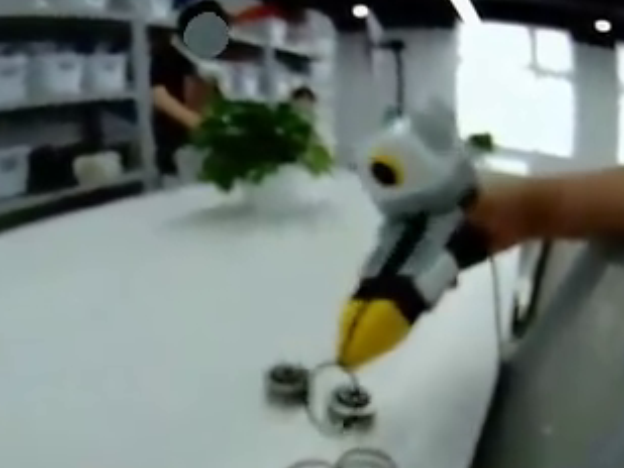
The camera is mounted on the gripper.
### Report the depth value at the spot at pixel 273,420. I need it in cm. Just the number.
32.4

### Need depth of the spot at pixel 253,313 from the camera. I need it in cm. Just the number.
52.0

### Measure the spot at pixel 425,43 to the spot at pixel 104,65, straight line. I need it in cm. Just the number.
428.5

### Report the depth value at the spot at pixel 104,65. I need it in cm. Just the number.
220.1

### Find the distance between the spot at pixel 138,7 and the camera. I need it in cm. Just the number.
237.6

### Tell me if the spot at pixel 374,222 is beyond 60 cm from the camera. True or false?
true

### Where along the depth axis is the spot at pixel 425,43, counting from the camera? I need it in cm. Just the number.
517.0

